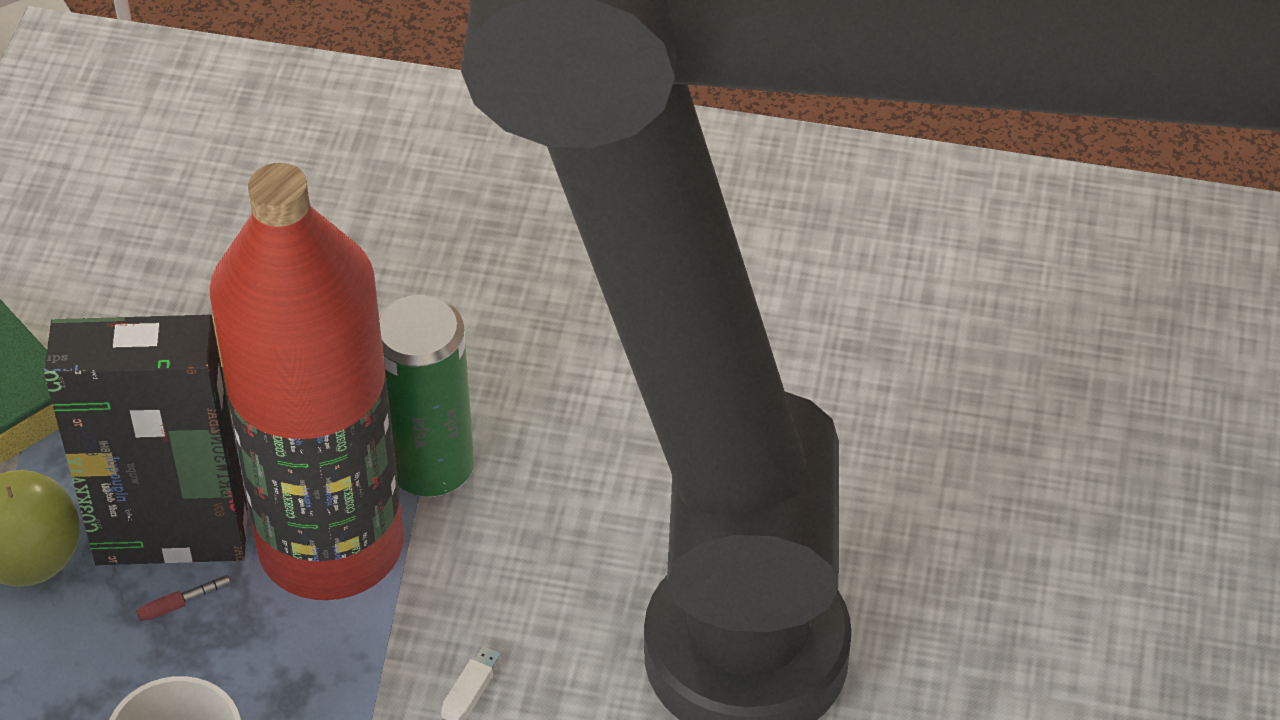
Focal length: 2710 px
The camera depth at the box at (148, 438) is 152 cm.
The plug at (179, 599) sits 159 cm from the camera.
The real-world distance between the plug at (179, 599) and the can at (428, 394) is approximately 19 cm.
Comparing the spot at pixel (875, 27) and the can at (428, 394), the smaller distance from the camera belongs to the spot at pixel (875, 27).
In this photo, of the USB stick at (470, 685) and the spot at pixel (774, 33), the more distant one is the USB stick at (470, 685).
The estimated distance from the USB stick at (470, 685) to the box at (148, 438) is 23 cm.
The distance from the camera to the spot at pixel (456, 89) comes out to 187 cm.
Judging by eye, the spot at pixel (237, 717) is 144 cm from the camera.
